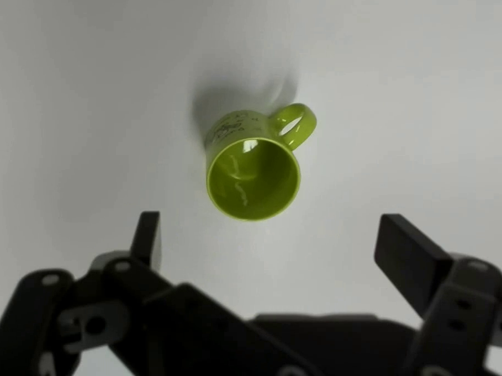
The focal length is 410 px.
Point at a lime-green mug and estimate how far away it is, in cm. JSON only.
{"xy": [253, 175], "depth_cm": 45.0}
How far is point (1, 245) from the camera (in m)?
0.510
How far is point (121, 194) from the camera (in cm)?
47.7
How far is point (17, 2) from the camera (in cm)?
39.2
